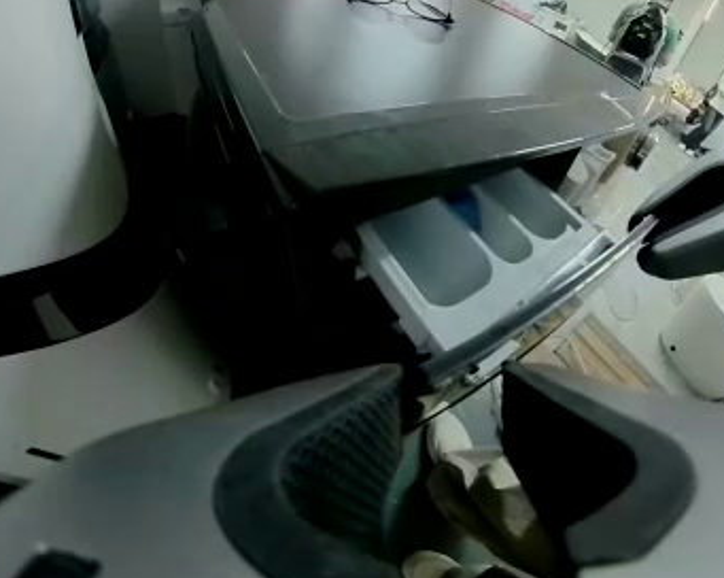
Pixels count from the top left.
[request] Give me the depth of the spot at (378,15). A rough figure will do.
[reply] 11 inches
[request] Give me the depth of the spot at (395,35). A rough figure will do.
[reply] 10 inches
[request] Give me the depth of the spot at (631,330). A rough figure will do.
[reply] 47 inches
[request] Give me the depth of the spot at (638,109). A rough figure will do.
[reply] 10 inches
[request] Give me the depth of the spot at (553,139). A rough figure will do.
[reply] 7 inches
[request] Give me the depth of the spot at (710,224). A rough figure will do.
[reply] 4 inches
